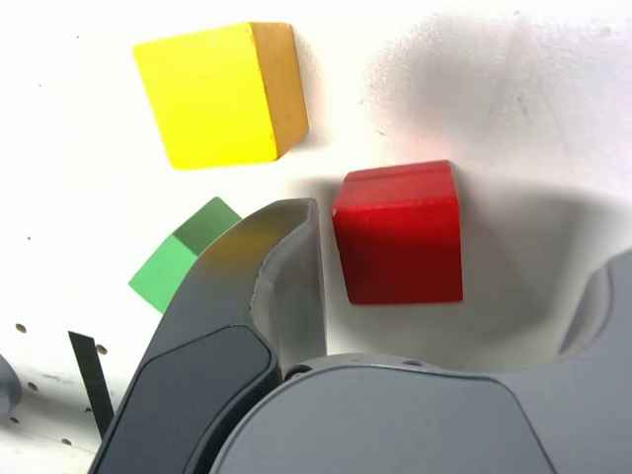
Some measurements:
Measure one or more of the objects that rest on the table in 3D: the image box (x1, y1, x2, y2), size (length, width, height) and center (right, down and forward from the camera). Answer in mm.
1. yellow cube: [134, 23, 308, 169], [41, 39, 40], [-28, -51, 135] mm
2. red cube: [332, 161, 463, 304], [39, 38, 41], [31, -4, 144] mm

